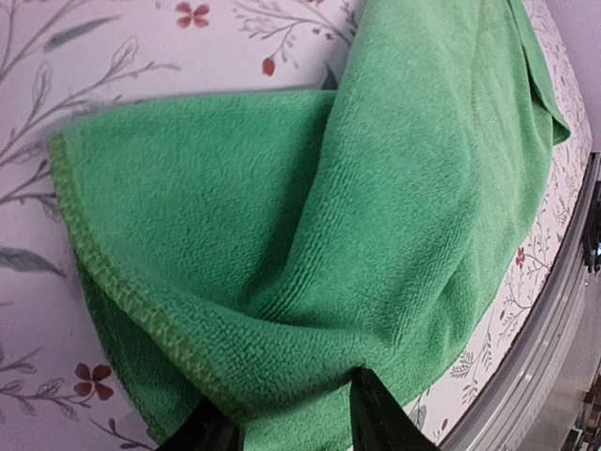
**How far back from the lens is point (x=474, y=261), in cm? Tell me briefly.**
Point (x=474, y=261) appears at a camera distance of 14.5 centimetres.

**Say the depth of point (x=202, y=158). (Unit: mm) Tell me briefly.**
The distance from the camera to point (x=202, y=158) is 96 millimetres.

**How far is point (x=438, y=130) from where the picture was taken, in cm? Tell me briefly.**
From the viewpoint of this photo, point (x=438, y=130) is 11.7 centimetres away.

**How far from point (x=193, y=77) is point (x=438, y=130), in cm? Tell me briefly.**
The distance from point (x=438, y=130) to point (x=193, y=77) is 9.5 centimetres.

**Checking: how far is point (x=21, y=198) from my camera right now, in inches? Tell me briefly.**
Point (x=21, y=198) is at a depth of 2.9 inches.

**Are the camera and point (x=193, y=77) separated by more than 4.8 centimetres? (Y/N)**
Y

